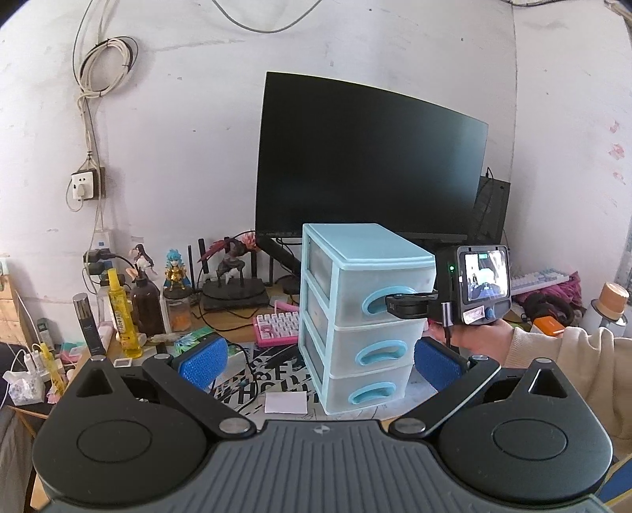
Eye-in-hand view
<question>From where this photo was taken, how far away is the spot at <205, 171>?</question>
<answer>The depth is 32.4 in.</answer>
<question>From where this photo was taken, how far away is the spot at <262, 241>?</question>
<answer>The depth is 32.9 in.</answer>
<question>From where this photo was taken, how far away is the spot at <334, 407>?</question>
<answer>The depth is 19.6 in.</answer>
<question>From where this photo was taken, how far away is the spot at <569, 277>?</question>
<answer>The depth is 34.4 in.</answer>
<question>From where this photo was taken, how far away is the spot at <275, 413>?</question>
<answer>The depth is 19.5 in.</answer>
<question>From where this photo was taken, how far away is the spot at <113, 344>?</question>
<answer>The depth is 23.4 in.</answer>
